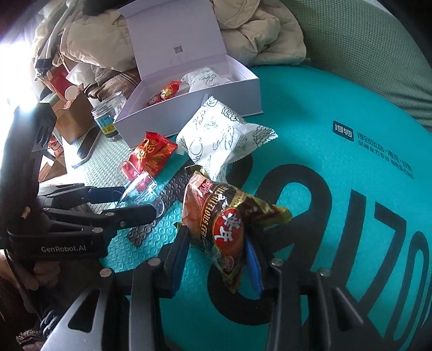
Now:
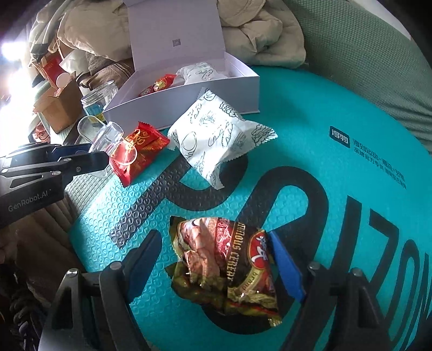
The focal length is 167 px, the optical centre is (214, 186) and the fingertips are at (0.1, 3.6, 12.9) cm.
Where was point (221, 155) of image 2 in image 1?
[225, 158]
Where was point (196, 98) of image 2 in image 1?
[200, 105]
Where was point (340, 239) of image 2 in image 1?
[343, 233]
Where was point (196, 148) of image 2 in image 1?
[202, 152]
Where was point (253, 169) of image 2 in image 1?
[258, 168]
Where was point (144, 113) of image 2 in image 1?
[153, 122]
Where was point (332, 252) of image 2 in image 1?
[335, 246]
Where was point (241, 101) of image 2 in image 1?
[243, 103]
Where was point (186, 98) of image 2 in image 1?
[191, 105]
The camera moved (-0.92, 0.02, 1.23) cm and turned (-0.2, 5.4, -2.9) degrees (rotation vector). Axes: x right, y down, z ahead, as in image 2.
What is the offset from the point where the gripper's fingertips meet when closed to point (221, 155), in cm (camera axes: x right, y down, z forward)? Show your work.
Match in image 1: (225, 158)
Lens distortion: small
Without the rotation = (225, 158) rotated by (0.2, -5.4, 2.9) degrees = (211, 158)
Parallax in x = 211 - 221 = -10 px
Pixels from centre = 211 - 214 = -3 px
Depth = (focal length * move right - pixels from centre * move ahead) / parallax = (167 * (-0.92) - (-3) * 1.23) / (-10) = (-153.64 - (-3.69)) / (-10) = -149.95 / (-10) = 15.0 cm
Right of the camera = (x - centre x) * depth / focal length = (221 - 214) * 15.0 / 167 = 0.6 cm
Down from the camera = (y - centre y) * depth / focal length = (155 - 186) * 15.0 / 167 = -2.8 cm
From the fingertips = (right, down, depth) - fingertips = (0.6, -2.8, 15.0) - (0.1, 3.6, 12.9) = (0.5, -6.4, 2.1) cm
Between the fingers? no
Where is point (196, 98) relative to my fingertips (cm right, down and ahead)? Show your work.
Match in image 1: (200, 105)
Lens distortion: too large to triangulate
Depth ≈ 19.4 cm
Right of the camera ≈ -2.3 cm
Down from the camera ≈ -11.5 cm
From the fingertips = (right, down, depth) - fingertips = (-2.3, -11.5, 19.4) - (0.1, 3.6, 12.9) = (-2.4, -15.1, 6.5) cm
Between the fingers? no
